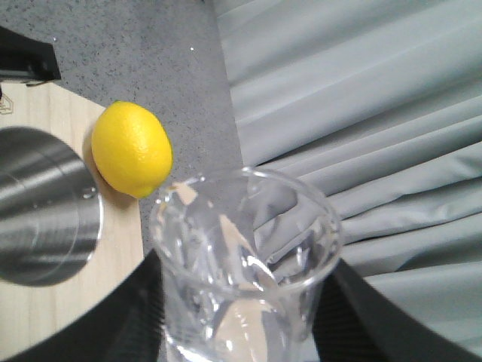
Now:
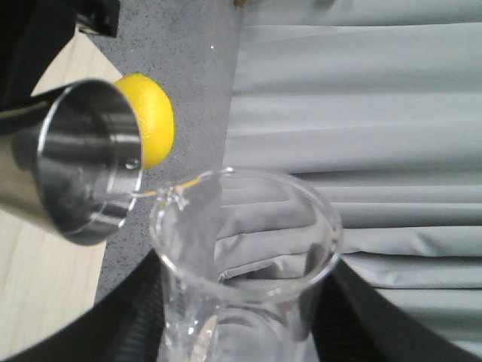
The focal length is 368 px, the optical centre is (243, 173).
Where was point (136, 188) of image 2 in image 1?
[98, 217]
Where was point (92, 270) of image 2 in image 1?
hidden
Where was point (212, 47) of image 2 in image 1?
[192, 48]
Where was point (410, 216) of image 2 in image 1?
[443, 142]
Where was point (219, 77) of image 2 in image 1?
[209, 74]
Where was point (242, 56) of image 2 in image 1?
[226, 46]
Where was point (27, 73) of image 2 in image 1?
moved
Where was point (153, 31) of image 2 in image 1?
[126, 55]
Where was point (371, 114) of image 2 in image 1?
[371, 54]
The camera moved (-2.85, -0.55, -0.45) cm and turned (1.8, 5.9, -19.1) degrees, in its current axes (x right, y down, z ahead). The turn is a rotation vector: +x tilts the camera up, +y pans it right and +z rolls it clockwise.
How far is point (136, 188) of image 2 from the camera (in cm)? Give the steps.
Match in image 1: (98, 217)
Lens distortion: small
With the camera's turn undone = (98, 217) rotated by (-1.8, -5.9, 19.1) degrees = (44, 172)
Parallax in x = 44 - 136 = -92 px
Pixels from centre = 44 - 243 = -199 px
Depth = (focal length × move right - pixels from centre × move ahead) / parallax = (368 × (-2.85) - (-199) × (-0.45)) / (-92) = (-1048.8 - 89.55) / (-92) = -1138.35 / (-92) = 12.4 cm
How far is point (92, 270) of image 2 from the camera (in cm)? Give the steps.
Match in image 1: hidden, so can't triangulate
Depth ≈ 32.1 cm
